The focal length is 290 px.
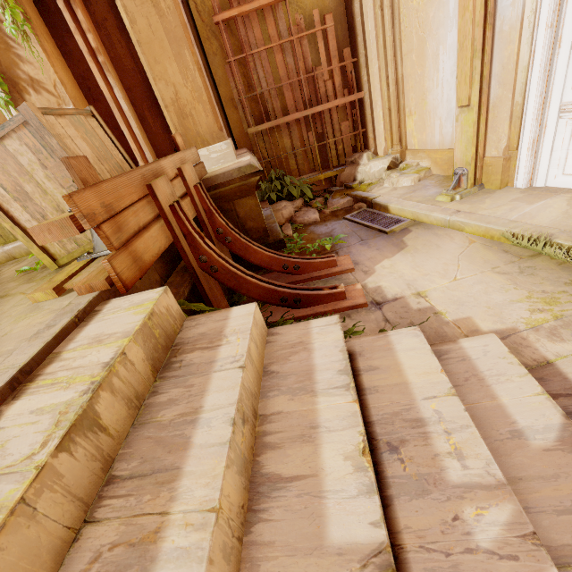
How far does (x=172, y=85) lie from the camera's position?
11.8 feet

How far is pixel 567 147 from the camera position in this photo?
323 cm

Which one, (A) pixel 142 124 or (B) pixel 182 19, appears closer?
(B) pixel 182 19

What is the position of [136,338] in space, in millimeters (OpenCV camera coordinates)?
(-710, 248, 1355)

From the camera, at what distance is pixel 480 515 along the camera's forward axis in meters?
1.01

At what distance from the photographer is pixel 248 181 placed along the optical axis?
341 centimetres

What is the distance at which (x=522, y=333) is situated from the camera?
2.06 metres

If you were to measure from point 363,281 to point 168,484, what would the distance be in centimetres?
264

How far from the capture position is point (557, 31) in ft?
9.46

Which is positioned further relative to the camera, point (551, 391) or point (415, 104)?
point (415, 104)

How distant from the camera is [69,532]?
886 mm

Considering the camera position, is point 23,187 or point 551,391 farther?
point 23,187

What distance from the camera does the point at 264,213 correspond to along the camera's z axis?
16.1 feet

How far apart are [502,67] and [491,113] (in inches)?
18.5

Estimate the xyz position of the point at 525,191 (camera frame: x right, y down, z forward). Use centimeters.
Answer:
(300, -118, 358)

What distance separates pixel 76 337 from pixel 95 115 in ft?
7.46

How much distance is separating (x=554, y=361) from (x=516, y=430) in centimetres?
81

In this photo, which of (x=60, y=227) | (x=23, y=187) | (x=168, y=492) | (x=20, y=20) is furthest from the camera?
(x=20, y=20)

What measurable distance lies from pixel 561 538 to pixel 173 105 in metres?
4.86

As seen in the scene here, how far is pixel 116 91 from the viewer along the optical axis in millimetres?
3564

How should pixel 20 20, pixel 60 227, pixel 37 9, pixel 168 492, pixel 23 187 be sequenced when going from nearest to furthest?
pixel 168 492 < pixel 60 227 < pixel 23 187 < pixel 20 20 < pixel 37 9

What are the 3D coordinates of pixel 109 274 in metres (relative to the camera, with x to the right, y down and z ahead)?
(-1.06, -0.07, 1.72)

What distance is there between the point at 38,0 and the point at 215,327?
4611 mm
